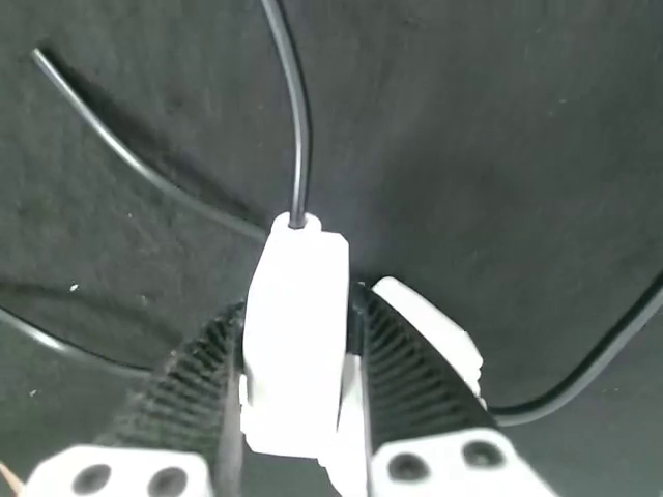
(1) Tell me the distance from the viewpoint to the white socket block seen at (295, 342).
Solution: about 4.4 in
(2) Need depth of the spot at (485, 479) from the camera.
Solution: about 2.9 in
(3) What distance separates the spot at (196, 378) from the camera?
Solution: about 3.8 in
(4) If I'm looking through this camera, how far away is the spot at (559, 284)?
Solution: about 7.3 in
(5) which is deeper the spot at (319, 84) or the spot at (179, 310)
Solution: the spot at (179, 310)
